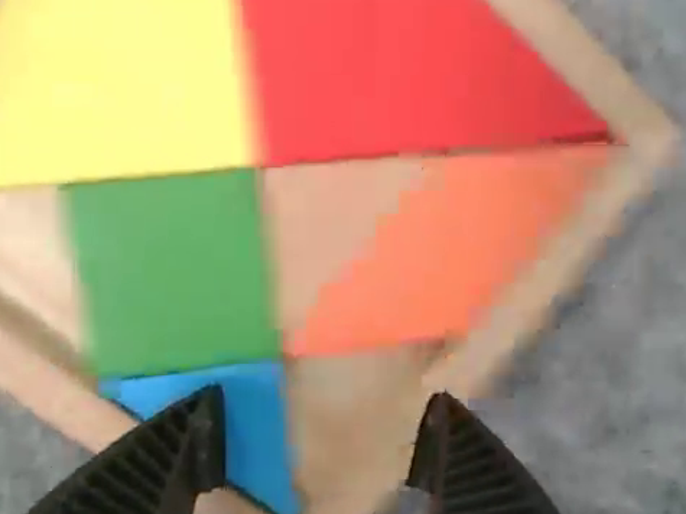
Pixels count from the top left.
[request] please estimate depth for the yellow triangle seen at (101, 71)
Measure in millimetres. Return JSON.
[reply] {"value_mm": 112}
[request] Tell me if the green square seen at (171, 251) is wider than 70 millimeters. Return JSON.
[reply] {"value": false}
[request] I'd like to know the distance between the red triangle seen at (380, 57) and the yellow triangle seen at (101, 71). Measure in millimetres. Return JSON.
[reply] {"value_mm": 49}
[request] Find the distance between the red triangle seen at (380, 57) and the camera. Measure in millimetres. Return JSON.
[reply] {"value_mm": 117}
